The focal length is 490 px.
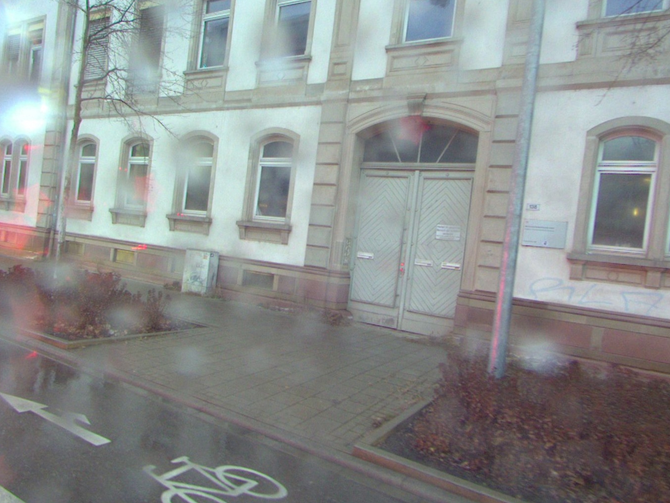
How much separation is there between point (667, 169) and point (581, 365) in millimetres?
3135

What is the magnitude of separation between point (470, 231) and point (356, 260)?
2.55 m

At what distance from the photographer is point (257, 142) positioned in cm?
1151

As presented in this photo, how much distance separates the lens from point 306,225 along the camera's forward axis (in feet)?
35.0

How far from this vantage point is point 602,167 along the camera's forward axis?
822 cm

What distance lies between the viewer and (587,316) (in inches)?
314

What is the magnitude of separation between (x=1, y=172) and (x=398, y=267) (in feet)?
49.9

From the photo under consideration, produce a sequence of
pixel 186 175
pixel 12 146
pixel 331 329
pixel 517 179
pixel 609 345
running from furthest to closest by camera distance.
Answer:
pixel 12 146, pixel 186 175, pixel 331 329, pixel 517 179, pixel 609 345

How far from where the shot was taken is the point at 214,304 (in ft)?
34.9

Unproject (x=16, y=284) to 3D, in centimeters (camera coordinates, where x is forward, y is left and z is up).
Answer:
(737, 495, -49)

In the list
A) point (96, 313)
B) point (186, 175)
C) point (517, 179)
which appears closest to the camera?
point (96, 313)

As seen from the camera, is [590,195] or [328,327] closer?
[590,195]

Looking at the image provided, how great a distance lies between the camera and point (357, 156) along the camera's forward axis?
1038 cm

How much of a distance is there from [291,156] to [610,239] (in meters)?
6.33

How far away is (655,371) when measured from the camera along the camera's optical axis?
7.52m

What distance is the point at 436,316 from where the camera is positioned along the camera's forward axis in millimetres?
9590

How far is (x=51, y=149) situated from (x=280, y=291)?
31.8ft

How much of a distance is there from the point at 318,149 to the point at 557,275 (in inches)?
205

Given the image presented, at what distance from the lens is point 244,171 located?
11593 mm

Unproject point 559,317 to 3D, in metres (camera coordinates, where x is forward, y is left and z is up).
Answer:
(8.15, -3.64, -1.04)

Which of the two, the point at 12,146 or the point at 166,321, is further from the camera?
the point at 12,146

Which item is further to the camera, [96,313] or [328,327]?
[328,327]

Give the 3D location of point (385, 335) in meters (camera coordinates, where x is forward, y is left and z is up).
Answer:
(9.27, -0.95, -1.52)
